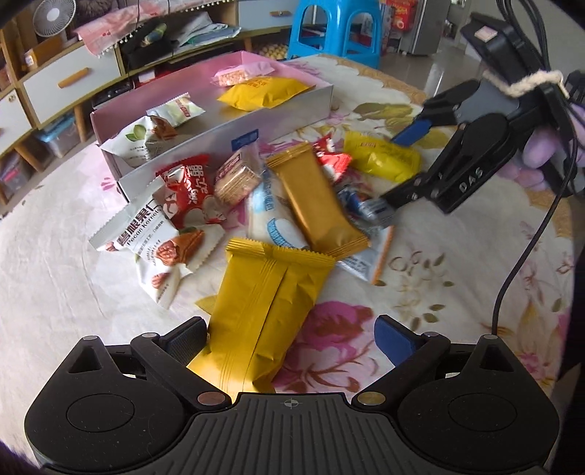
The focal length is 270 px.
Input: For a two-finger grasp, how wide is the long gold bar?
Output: The true width of the long gold bar is 3.6 centimeters.
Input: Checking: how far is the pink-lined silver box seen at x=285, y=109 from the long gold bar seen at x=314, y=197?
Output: The distance of the pink-lined silver box from the long gold bar is about 11.6 centimeters.
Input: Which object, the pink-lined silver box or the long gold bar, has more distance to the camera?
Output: Between the pink-lined silver box and the long gold bar, the more distant from the lens is the pink-lined silver box.
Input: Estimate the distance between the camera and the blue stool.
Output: Relative to the camera, the blue stool sits at a depth of 81.8 centimeters.
